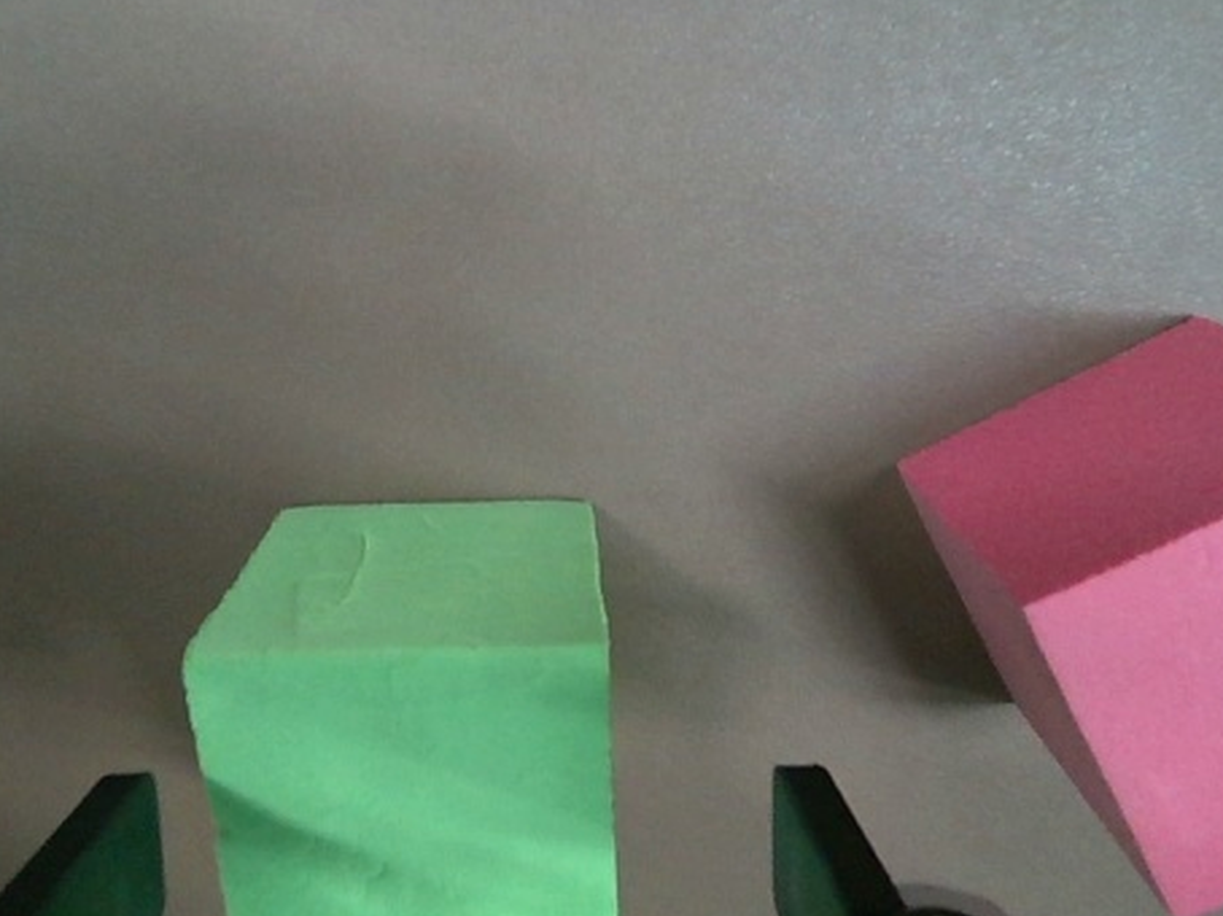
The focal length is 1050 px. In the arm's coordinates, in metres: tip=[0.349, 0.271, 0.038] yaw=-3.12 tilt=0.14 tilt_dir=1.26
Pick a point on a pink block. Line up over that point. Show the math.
Pink block: pixel (1162, 534)
Where the gripper would land: (467, 782)
Error right in the image: about 0.097 m
Error up in the image: about 0.046 m
Image right, in the arm's axes = (cos(yaw), sin(yaw)) = (cos(-3.12), sin(-3.12)) = (-1.000, -0.022)
Image up, in the arm's axes = (-sin(yaw), cos(yaw)) = (0.022, -1.000)
Move = error right * image right + error up * image up = 0.097 * (-1.000, -0.022) + 0.046 * (0.022, -1.000) = (-0.096, -0.048) m
New position = tip + move = (0.349, 0.271) + (-0.096, -0.048) = (0.253, 0.223) m
Distance to move = sqrt((-0.096)^2 + (-0.048)^2) = 0.107 m
Lined up already (within 0.02 m)? 0.107 >= 0.02, so no
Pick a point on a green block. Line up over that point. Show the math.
Green block: pixel (397, 680)
Where the gripper would land: (467, 782)
Error right in the image: about -0.006 m
Error up in the image: about 0.027 m
Image right, in the arm's axes = (cos(yaw), sin(yaw)) = (cos(-3.12), sin(-3.12)) = (-1.000, -0.022)
Image up, in the arm's axes = (-sin(yaw), cos(yaw)) = (0.022, -1.000)
Move = error right * image right + error up * image up = -0.006 * (-1.000, -0.022) + 0.027 * (0.022, -1.000) = (0.007, -0.027) m
New position = tip + move = (0.349, 0.271) + (0.007, -0.027) = (0.356, 0.244) m
Distance to move = sqrt(0.007^2 + (-0.027)^2) = 0.028 m
Lined up already (within 0.02 m)? 0.028 >= 0.02, so no
